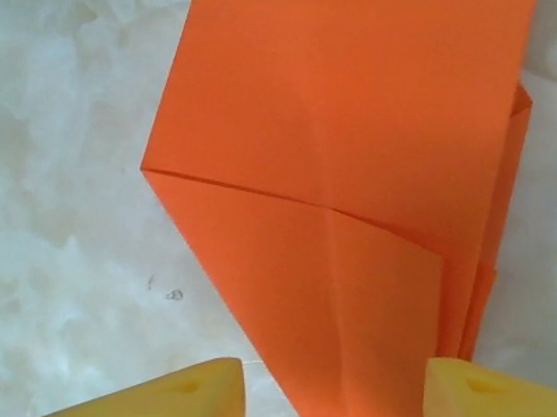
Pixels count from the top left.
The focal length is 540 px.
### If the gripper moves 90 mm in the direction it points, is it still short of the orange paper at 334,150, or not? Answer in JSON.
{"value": false}

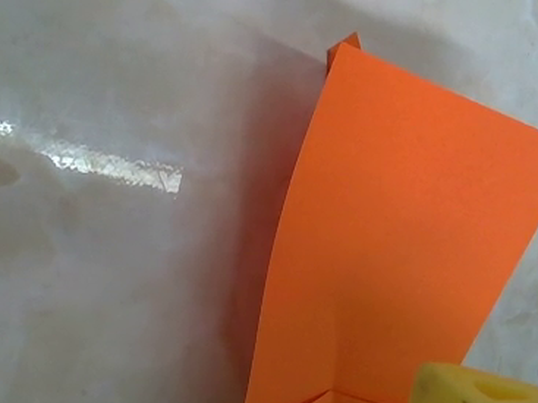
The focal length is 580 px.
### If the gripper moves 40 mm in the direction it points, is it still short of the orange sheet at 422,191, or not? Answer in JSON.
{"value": true}

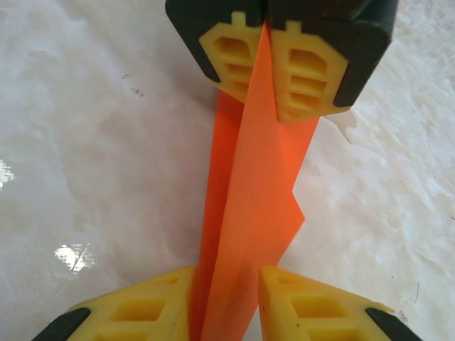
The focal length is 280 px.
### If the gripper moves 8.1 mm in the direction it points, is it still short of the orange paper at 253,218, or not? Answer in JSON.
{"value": true}

